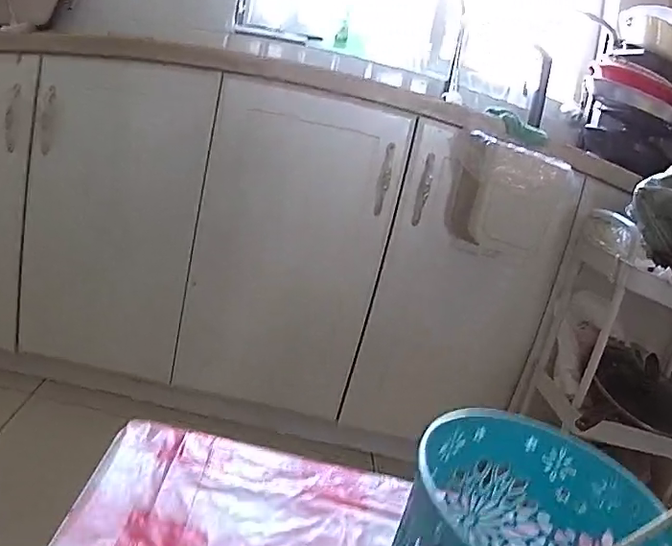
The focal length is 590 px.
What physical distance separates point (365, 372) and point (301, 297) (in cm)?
21.3

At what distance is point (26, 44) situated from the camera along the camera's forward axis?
3.367ft

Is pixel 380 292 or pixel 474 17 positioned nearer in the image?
pixel 380 292

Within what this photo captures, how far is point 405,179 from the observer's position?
1.14 m

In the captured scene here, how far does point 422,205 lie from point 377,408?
44.8 cm

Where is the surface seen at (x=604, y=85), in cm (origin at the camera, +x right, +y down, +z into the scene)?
(72.9, -52.1, 141.1)

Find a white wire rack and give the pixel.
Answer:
[628, 351]

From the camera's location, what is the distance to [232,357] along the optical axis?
1228mm

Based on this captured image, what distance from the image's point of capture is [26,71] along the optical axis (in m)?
1.04

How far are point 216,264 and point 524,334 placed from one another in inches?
26.18

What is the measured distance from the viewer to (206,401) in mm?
1261

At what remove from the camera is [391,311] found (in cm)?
120.9

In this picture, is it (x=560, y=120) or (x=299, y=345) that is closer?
(x=299, y=345)

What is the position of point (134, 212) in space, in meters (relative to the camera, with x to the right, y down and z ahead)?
(-0.396, -0.130, 1.136)

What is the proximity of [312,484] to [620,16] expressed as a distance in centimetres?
164.4

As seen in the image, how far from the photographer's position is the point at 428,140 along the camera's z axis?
1123 mm

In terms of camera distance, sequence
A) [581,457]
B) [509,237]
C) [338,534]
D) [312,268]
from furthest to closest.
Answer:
[312,268] → [509,237] → [338,534] → [581,457]

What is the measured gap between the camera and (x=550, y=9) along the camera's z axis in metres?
1.63
